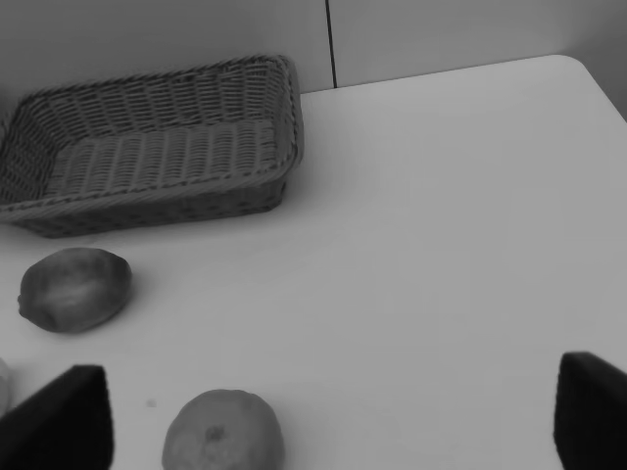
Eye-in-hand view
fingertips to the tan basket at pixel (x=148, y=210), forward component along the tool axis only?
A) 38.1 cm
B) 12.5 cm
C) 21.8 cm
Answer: A
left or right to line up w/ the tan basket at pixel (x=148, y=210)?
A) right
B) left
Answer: B
